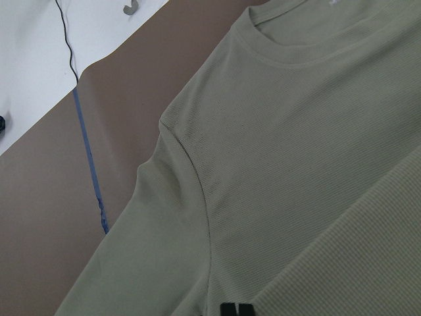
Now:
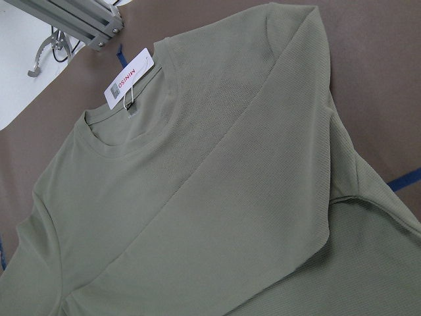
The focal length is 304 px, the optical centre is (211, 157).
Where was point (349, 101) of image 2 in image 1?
out of view
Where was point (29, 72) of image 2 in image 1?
[126, 8]
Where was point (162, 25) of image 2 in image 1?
out of view
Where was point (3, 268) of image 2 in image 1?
[105, 231]
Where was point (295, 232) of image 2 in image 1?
out of view
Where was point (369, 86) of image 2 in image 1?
out of view
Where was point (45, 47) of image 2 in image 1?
out of view
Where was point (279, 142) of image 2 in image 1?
out of view
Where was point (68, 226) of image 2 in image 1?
[220, 165]
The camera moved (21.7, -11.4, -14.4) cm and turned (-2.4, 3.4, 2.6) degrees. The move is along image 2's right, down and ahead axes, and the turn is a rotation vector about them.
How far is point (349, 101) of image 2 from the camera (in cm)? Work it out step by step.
In image 1: out of view, so can't triangulate
Estimated depth ≈ 31.0 cm
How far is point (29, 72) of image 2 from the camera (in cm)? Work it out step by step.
In image 1: (126, 8)
Lens distortion: small
Corrected for the turn = (126, 8) rotated by (2.4, -3.4, -2.6) degrees = (97, -7)
Parallax in y = -7 - 72 = -79 px
Pixels from centre = -7 - 157 = -164 px
Depth = (focal length × move down - pixels from centre × move ahead) / parallax = (304 × (-11.4) - (-164) × (-14.4)) / (-79) = (-3465.6 - 2361.6) / (-79) = -5827.2 / (-79) = 73.8 cm
